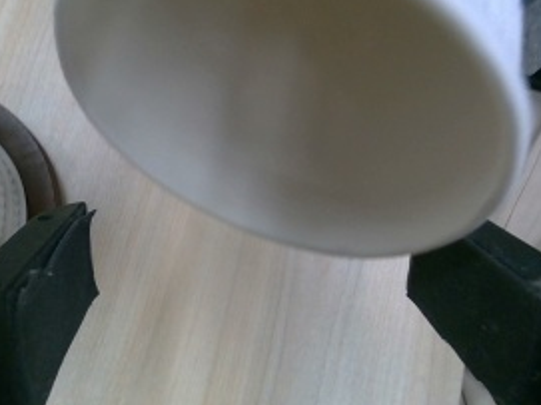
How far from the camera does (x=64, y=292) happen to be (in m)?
0.077

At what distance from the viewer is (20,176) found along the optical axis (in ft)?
0.484

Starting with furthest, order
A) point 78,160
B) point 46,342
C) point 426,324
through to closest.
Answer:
point 426,324 > point 78,160 > point 46,342

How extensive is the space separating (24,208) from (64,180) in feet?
0.075

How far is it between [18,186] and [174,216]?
0.060 metres

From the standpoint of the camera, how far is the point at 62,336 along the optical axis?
75 millimetres

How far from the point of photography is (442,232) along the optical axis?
0.238 feet

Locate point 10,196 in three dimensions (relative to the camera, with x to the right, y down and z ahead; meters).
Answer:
(-0.085, -0.002, 0.132)

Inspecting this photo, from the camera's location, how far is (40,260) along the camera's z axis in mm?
68

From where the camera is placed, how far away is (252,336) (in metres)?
0.176

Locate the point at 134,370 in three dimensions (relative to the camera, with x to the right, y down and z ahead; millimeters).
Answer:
(-52, 64, 161)

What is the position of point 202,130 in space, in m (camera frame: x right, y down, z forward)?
(-0.016, -0.017, 0.100)

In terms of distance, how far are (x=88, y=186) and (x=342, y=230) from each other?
0.114 metres

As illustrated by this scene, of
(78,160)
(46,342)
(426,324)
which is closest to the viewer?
(46,342)

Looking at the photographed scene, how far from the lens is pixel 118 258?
0.165 meters

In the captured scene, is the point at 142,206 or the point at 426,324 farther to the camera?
the point at 426,324

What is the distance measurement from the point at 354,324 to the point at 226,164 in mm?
114

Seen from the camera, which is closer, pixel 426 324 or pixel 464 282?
pixel 464 282

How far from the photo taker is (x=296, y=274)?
0.185 m

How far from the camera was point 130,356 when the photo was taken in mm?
161

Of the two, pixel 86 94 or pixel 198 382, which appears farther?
pixel 198 382

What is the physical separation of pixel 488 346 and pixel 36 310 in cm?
7.0

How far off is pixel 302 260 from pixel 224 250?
3.4 cm
